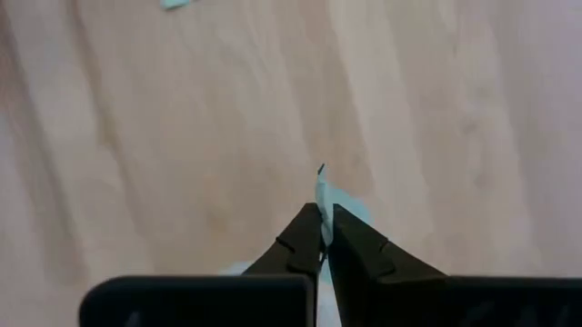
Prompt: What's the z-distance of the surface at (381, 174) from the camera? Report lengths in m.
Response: About 0.246 m.

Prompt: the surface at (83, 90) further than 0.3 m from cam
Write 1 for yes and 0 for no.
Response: 0

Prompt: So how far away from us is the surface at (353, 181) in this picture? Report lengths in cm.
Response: About 24.3 cm.

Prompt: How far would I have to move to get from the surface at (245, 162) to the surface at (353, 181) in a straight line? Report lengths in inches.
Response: About 3.5 in.

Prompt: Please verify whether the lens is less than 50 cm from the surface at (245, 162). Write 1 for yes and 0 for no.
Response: 1

